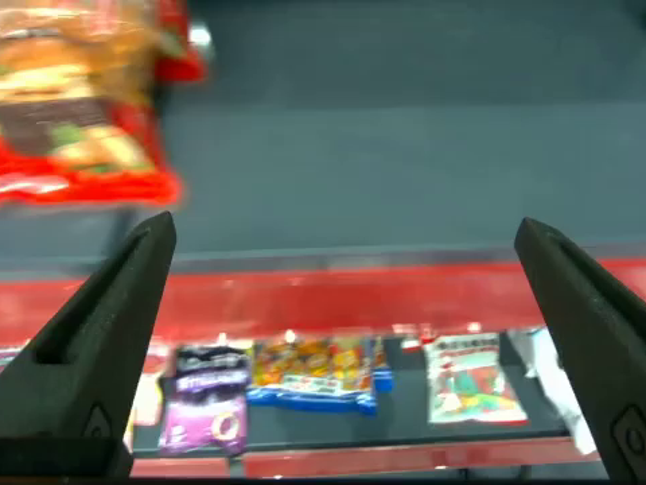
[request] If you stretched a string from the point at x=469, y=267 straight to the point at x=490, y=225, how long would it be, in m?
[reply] My estimate is 0.030 m.
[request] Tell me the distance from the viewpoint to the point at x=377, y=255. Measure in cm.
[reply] I'd estimate 20.4 cm.
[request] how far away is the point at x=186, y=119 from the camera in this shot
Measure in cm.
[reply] 27.3 cm or so.
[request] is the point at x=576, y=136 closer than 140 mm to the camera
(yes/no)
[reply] No
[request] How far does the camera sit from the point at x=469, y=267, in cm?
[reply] 20.3 cm or so.
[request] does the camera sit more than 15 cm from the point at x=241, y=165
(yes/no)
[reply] Yes
